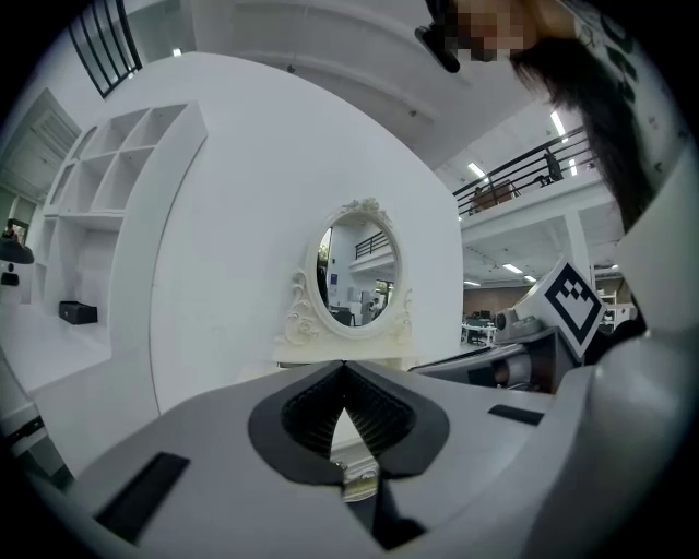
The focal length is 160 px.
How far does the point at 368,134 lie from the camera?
0.909 metres

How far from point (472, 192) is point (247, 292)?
153.51 inches

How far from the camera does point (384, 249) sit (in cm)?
86.0

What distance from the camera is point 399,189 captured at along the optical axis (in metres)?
0.927

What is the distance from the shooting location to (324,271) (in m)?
0.733

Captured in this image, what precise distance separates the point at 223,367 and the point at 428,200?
1.504 m

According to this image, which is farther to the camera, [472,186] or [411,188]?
[472,186]

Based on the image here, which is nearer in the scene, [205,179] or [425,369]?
[425,369]

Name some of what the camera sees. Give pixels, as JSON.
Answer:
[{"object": "mirror", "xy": [357, 274]}]

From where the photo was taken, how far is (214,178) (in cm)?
59.4

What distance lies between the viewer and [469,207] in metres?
2.681

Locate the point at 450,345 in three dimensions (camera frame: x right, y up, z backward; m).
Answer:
(0.694, -0.450, -0.958)

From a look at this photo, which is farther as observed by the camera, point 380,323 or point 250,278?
point 380,323

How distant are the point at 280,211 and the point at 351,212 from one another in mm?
328

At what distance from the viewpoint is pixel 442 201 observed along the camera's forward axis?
1081mm

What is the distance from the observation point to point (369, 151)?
2.920ft

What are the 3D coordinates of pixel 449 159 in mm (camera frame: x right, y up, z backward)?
(2404, 2809, -3010)

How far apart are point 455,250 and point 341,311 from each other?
0.951 m
